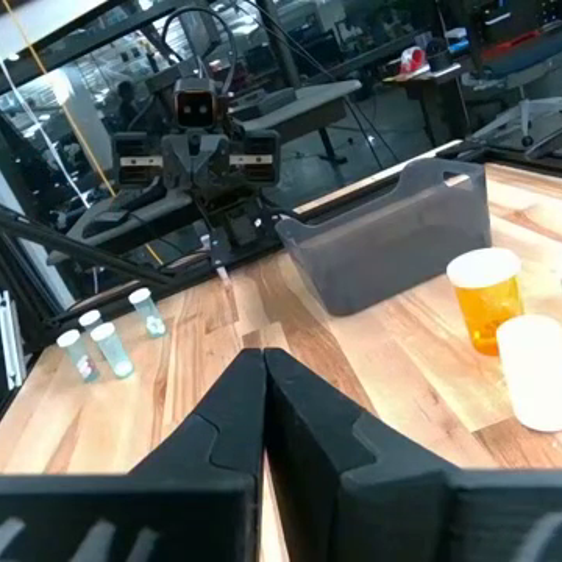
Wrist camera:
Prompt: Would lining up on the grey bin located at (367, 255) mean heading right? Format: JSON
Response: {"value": true}

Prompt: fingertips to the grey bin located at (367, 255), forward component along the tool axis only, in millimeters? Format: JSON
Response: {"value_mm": 351}

